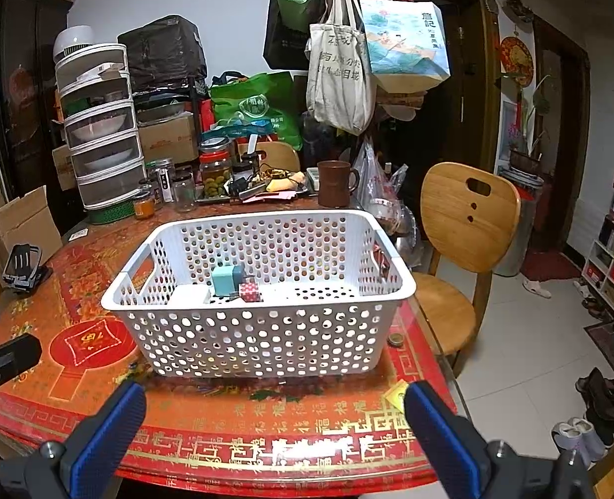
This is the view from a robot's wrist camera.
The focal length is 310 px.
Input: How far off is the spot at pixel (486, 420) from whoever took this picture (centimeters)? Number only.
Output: 95.9
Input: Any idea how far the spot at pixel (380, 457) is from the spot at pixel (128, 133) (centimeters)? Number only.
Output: 102.8
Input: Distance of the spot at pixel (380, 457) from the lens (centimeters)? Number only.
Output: 23.6
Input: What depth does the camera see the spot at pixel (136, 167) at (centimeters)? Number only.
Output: 86.0
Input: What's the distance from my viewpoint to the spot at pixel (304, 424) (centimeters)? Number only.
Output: 27.2
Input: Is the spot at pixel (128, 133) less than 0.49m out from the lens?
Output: nope
